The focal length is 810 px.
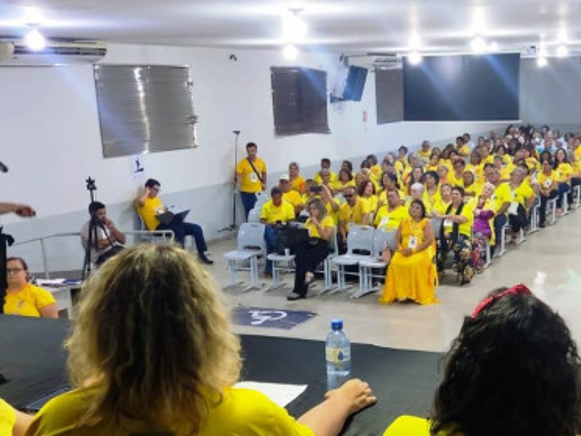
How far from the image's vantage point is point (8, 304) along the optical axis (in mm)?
5624

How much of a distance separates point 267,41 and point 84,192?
9.84 ft

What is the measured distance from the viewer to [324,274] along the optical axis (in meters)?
9.33

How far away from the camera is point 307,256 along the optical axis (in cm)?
864

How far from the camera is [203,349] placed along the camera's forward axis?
1.57 meters

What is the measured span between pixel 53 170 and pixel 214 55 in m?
3.54

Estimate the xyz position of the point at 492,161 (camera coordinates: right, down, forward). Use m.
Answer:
(3.28, -0.93, 12.91)

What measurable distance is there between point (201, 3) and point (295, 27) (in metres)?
1.58

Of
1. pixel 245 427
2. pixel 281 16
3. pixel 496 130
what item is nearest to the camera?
pixel 245 427

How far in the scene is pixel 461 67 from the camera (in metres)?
10.7

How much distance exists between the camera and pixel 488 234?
9408 mm

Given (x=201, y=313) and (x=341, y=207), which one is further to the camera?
(x=341, y=207)

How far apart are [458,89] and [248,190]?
3611 mm

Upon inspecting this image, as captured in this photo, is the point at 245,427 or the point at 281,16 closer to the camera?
the point at 245,427

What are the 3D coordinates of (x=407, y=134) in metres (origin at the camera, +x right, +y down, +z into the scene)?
(2.76, -1.95, 19.04)

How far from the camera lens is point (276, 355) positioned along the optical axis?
285cm

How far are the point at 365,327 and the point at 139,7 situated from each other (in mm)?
3247

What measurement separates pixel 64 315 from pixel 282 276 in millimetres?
2776

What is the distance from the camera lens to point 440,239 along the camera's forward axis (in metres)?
8.91

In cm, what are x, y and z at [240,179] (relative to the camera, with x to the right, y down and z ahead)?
(-73, -56, 1261)

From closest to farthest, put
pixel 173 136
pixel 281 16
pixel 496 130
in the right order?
pixel 281 16 → pixel 173 136 → pixel 496 130

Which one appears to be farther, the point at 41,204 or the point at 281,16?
the point at 41,204

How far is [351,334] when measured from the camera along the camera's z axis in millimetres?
7162
